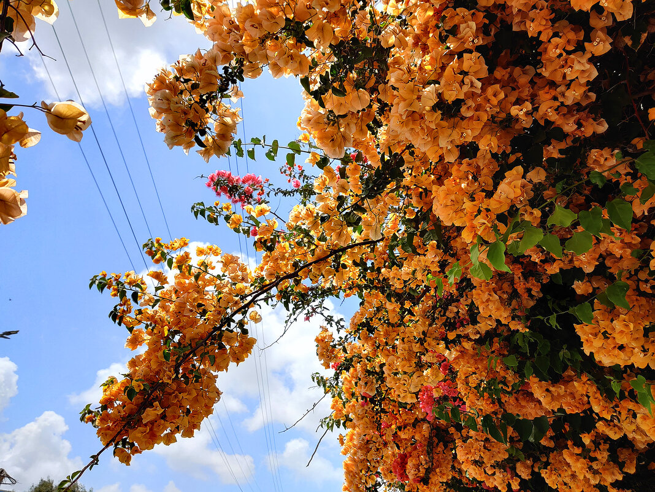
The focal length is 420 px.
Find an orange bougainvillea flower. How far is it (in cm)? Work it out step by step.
Location: (67, 118)
Edge pixels: (41, 104), (86, 128)
Span in the image = √((86 - 41)² + (128 - 104)²) = 51 px
Physical span ≈ 4.2 cm
Depth = focal length · physical span / span in the image = 420 · 4.2 / 51 = 34.6 cm
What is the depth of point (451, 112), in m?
0.524
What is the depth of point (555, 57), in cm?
51.5
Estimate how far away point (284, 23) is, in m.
0.472
